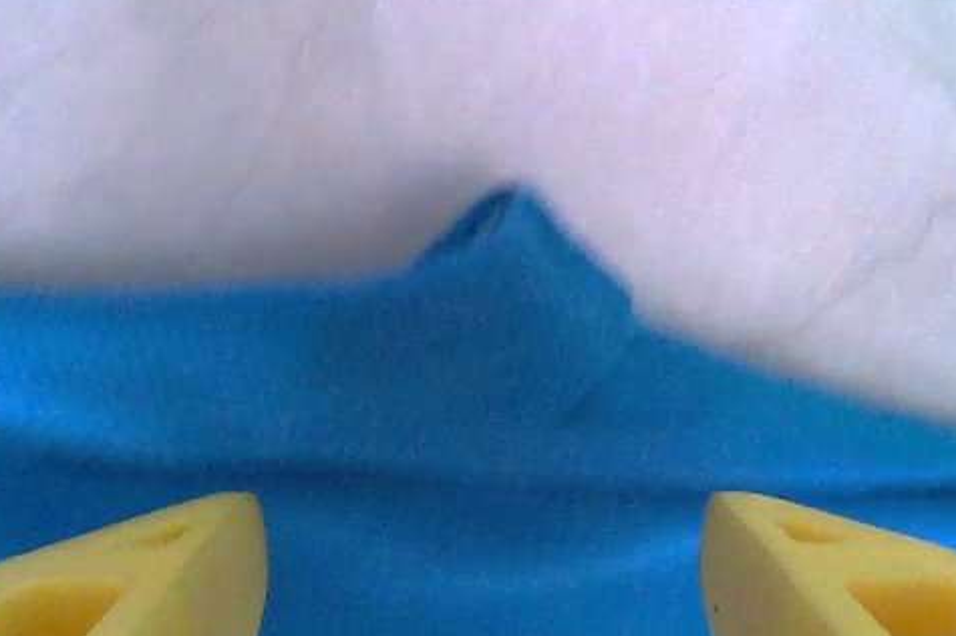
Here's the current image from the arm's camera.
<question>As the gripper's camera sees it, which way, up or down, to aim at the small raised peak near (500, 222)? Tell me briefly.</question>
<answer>The answer is up.</answer>
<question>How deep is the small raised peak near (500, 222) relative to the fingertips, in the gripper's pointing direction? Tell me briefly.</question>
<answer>That'd be 31 mm.</answer>
